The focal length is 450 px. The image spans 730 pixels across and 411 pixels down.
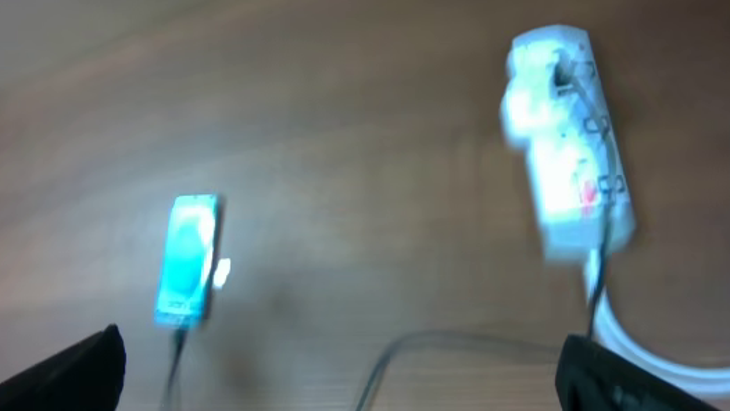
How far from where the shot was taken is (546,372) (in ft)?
1.267

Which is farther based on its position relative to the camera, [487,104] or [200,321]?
[200,321]

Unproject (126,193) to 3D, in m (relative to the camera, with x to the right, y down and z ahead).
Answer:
(-0.320, -0.016, 0.587)

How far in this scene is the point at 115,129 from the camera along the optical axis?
624 mm

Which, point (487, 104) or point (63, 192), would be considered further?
point (63, 192)

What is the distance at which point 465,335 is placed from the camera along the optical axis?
1.353ft

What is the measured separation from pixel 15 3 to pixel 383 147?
0.542 m

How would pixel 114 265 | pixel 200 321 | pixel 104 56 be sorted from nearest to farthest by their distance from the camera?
pixel 200 321
pixel 114 265
pixel 104 56

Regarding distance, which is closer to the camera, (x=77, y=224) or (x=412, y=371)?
(x=412, y=371)

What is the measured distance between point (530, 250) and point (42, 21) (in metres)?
0.708

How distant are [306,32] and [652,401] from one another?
1.814 feet

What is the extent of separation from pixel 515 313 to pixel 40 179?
68.5 centimetres

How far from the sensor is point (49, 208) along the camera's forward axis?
2.070 ft

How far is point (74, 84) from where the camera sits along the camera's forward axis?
2.236ft

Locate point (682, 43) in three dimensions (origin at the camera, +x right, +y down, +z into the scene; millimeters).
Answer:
(285, -146, 411)

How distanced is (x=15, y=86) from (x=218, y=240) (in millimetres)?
537

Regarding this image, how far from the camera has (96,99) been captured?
0.653 m

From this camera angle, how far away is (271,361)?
1.526 ft

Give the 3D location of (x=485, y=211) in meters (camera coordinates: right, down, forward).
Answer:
(0.113, 0.006, 0.432)

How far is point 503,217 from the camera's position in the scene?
0.426m

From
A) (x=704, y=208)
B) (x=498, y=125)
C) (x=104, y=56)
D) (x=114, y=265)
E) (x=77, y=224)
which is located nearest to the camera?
(x=704, y=208)

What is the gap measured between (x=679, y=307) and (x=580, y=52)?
237 mm

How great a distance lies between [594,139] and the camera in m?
0.397
